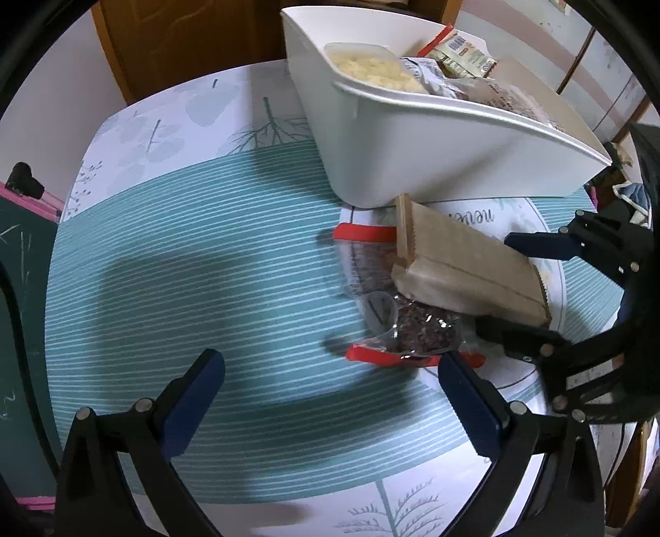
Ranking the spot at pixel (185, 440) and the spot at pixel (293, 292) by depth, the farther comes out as the spot at pixel (293, 292).
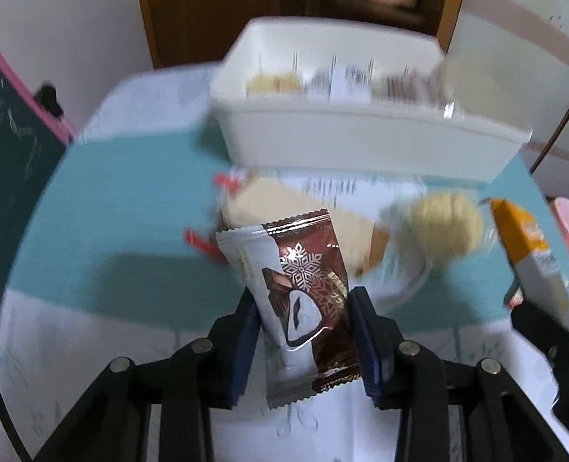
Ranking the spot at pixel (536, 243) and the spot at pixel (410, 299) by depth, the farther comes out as the spot at pixel (410, 299).
